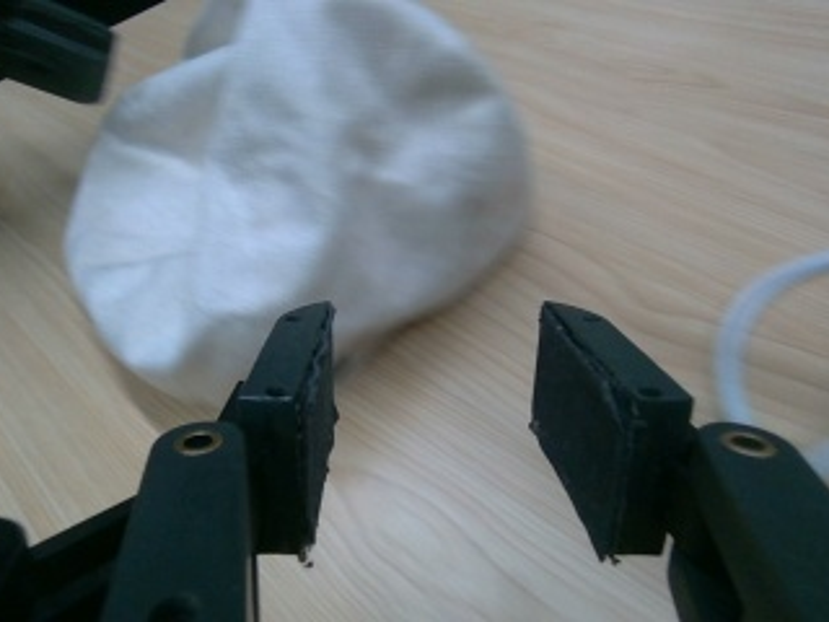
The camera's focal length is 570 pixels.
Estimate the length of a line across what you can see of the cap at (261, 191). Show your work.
Physical span: about 17.0 cm
Edge pixels: (77, 300), (479, 63)
Apparent span = sqrt((479 - 77)^2 + (300 - 63)^2) = 467 px
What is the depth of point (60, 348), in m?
0.235
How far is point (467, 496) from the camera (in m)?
0.174
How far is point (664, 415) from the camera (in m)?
0.070
